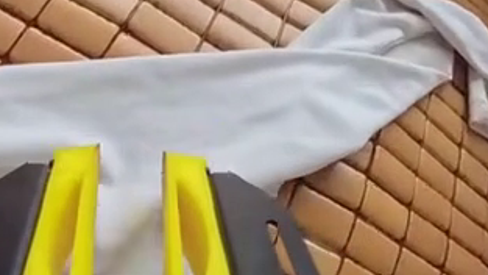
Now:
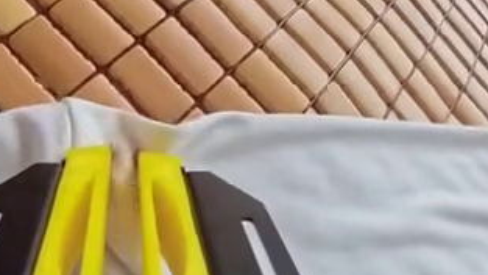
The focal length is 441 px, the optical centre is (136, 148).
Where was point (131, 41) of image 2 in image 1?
out of view
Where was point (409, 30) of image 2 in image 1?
out of view
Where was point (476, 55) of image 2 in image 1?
out of view
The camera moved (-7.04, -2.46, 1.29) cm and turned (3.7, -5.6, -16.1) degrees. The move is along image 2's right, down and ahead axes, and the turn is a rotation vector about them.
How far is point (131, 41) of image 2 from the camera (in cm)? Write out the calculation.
Same point in image 1: out of view, so can't triangulate
Depth ≈ 23.7 cm
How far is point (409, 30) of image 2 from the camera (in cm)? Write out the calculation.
Same point in image 1: out of view, so can't triangulate
Depth ≈ 30.3 cm
